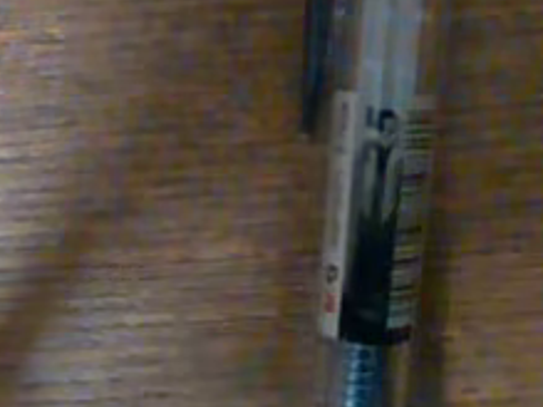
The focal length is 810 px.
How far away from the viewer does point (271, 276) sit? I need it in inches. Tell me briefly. About 3.7 in from the camera.
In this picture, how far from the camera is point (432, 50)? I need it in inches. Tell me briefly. 3.3 in.
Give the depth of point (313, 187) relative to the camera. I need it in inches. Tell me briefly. Close to 3.6 in.
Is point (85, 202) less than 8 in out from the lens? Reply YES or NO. YES.
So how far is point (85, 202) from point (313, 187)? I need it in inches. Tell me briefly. Roughly 1.0 in in a straight line.
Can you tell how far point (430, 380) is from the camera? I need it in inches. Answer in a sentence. The depth is 3.8 in.
